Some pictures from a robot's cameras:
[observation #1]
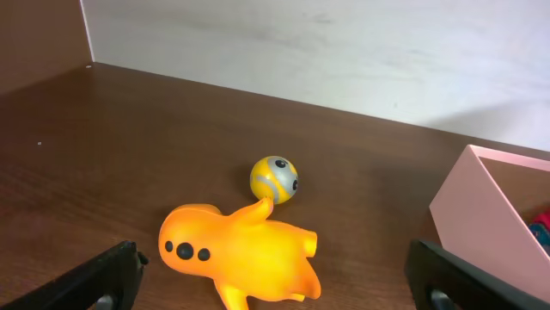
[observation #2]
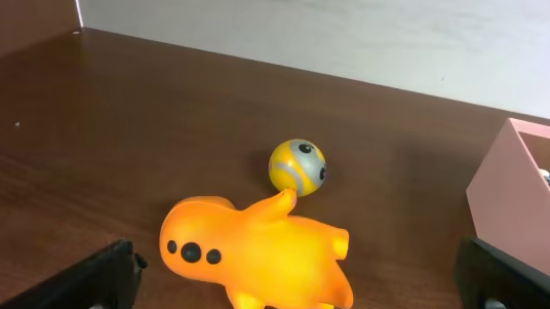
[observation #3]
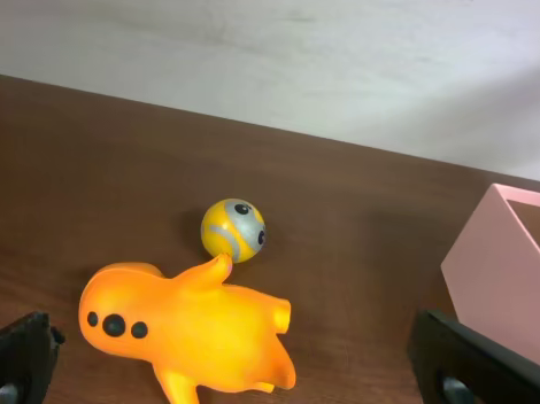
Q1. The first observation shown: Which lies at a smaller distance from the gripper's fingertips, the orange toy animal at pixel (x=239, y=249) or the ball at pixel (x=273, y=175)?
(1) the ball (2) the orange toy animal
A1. 2

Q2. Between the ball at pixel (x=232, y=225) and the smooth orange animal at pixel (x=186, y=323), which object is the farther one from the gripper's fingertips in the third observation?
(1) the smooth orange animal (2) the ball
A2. 2

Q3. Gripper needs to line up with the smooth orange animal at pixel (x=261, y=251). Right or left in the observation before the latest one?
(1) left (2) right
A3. 1

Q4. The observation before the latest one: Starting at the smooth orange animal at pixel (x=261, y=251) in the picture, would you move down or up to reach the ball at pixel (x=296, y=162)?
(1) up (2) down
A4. 1

